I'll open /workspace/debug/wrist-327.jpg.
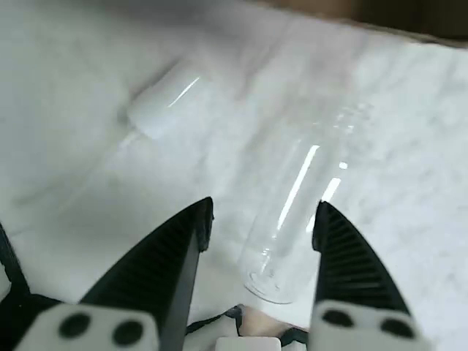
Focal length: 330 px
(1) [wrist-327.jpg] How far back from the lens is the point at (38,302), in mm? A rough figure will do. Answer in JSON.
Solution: {"estimate_mm": 263}
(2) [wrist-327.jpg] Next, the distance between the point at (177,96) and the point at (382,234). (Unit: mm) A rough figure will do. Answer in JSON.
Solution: {"estimate_mm": 151}
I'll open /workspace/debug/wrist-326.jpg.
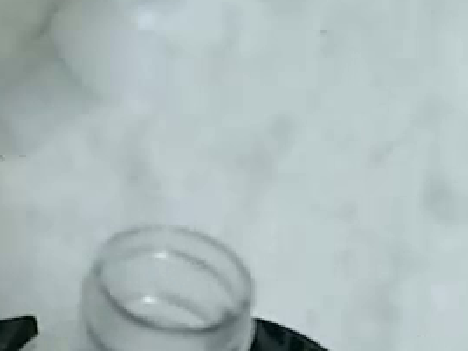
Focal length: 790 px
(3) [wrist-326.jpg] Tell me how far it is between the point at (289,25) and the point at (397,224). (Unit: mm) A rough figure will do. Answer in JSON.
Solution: {"estimate_mm": 58}
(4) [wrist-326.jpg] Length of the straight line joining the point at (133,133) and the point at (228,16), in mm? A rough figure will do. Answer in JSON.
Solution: {"estimate_mm": 35}
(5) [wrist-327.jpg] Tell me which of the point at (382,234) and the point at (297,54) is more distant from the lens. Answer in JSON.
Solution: {"estimate": "point at (382,234)"}
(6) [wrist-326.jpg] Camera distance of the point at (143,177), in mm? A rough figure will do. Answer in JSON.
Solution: {"estimate_mm": 193}
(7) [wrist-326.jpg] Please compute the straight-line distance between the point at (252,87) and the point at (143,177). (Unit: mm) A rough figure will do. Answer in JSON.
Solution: {"estimate_mm": 34}
